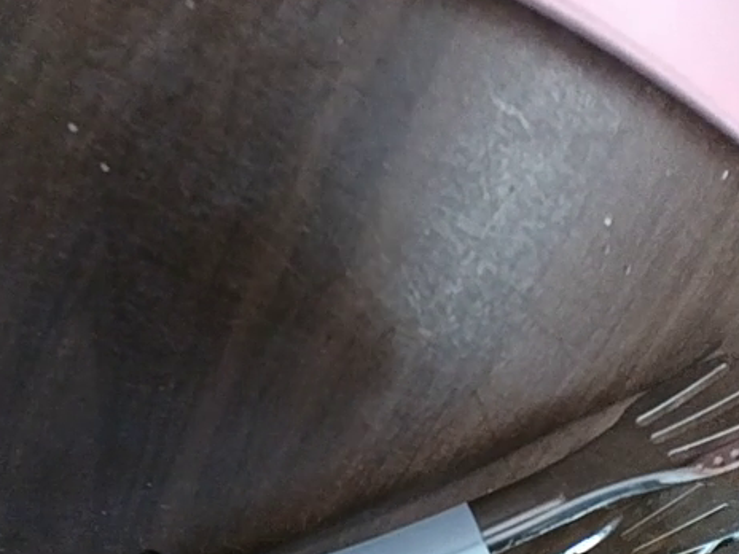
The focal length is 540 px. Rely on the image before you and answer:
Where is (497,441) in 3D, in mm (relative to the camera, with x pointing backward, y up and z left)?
(-147, -47, -37)

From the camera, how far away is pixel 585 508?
0.125 meters

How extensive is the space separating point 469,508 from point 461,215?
77 millimetres

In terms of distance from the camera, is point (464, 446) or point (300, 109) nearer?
point (300, 109)

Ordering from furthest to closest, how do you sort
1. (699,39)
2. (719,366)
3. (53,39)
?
(719,366) → (699,39) → (53,39)

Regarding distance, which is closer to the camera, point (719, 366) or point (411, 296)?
point (411, 296)

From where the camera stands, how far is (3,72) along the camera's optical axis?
0.090m

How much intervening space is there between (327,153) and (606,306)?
8.8 cm

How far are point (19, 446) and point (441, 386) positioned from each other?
114mm

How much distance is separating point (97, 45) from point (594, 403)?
16.3 cm

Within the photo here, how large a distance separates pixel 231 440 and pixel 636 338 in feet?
0.393

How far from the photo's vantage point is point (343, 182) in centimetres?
11.5

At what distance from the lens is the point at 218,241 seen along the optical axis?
11.3cm

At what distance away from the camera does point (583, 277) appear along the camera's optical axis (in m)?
0.137

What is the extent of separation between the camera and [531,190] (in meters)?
0.125

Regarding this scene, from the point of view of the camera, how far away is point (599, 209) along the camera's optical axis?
0.131 metres

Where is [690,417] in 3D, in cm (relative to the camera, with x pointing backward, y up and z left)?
(-13.6, -4.1, -9.6)

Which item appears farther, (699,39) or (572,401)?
(572,401)

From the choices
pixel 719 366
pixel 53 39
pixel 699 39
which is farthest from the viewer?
pixel 719 366

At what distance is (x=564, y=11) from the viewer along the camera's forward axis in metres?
0.099

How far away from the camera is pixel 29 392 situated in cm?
11.2

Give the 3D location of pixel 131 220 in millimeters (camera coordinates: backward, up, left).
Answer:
(-107, 13, 51)

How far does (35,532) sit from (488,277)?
0.147 m
